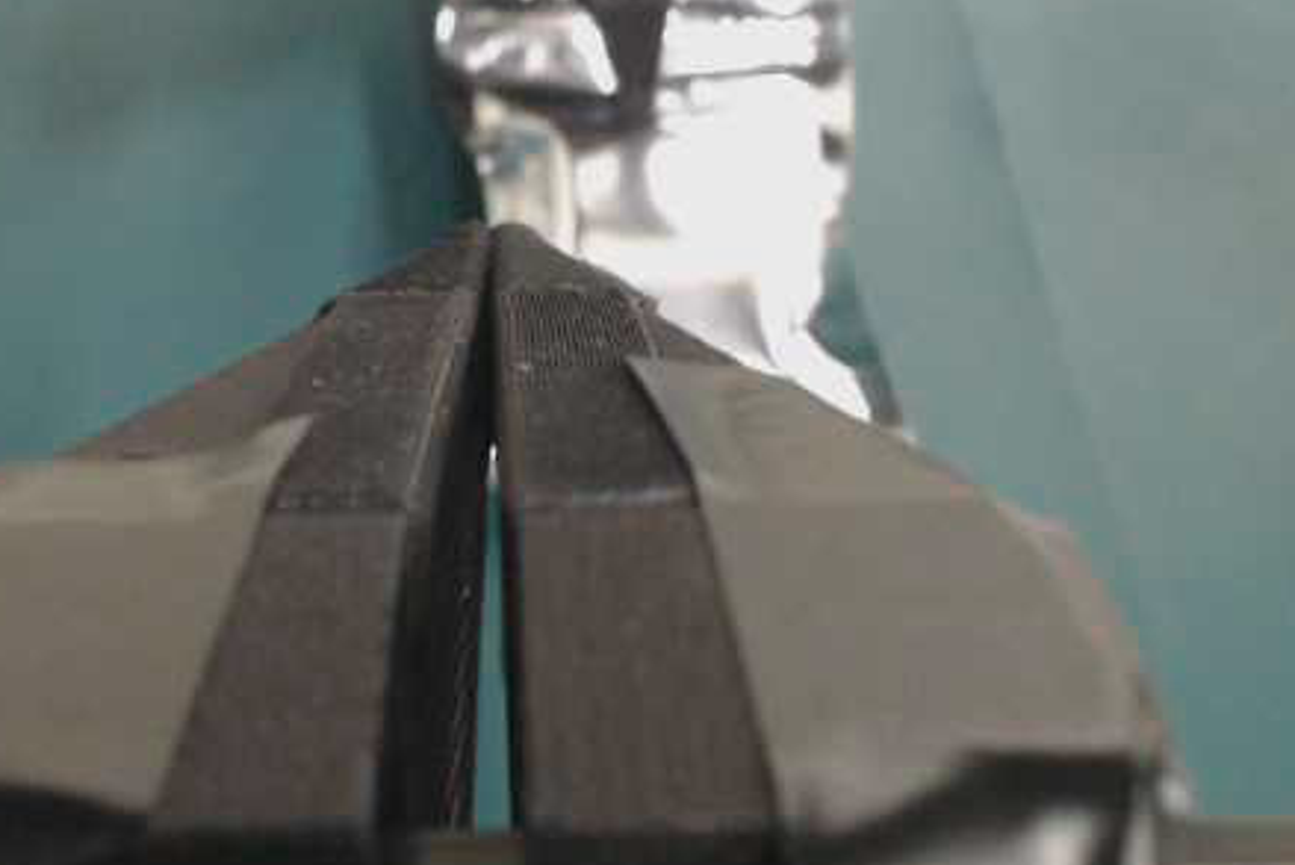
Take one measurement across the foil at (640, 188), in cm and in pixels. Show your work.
Actual size ≈ 10.5 cm
Endpoints: (484, 206), (851, 166)
Size in pixels = √((851 − 484)² + (206 − 166)²) = 369 px
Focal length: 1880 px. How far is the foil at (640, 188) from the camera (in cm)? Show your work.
Depth = focal length × actual size / size in pixels = 1880 × 10.5 / 369 = 53.5 cm
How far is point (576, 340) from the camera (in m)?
0.113
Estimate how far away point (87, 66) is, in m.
0.545
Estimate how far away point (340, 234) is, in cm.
50.5
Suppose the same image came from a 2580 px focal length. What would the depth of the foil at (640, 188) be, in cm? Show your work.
Depth = focal length × actual size / size in pixels = 2580 × 10.5 / 369 = 73.4 cm
